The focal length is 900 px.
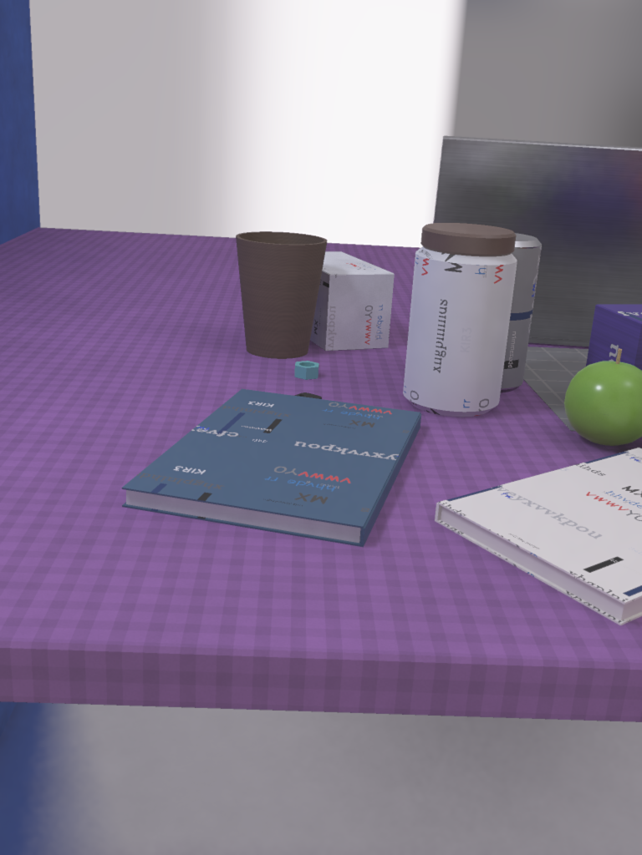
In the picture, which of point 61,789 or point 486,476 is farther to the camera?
point 61,789

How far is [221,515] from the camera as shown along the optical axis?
0.476 metres

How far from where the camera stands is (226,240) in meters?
1.446

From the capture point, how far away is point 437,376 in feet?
2.142

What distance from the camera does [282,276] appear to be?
0.757 meters

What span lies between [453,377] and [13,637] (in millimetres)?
380

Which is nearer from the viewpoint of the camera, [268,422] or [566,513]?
[566,513]

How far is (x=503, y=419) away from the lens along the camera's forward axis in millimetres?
665

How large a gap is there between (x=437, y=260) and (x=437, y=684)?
0.343 m

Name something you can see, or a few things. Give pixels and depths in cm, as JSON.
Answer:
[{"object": "book", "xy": [566, 530], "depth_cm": 46.3}, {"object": "nut", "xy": [306, 370], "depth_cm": 73.1}]

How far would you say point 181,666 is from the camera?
36.7cm

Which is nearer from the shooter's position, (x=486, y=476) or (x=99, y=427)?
(x=486, y=476)

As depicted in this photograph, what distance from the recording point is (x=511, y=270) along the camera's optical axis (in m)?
0.637

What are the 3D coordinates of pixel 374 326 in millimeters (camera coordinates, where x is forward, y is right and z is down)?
(833, 50, -94)

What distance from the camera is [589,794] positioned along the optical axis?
134.2cm

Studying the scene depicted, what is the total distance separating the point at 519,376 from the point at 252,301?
0.769 ft

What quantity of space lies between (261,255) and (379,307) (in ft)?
0.438

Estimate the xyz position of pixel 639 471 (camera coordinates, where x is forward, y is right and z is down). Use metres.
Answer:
(0.548, 0.195, 0.027)
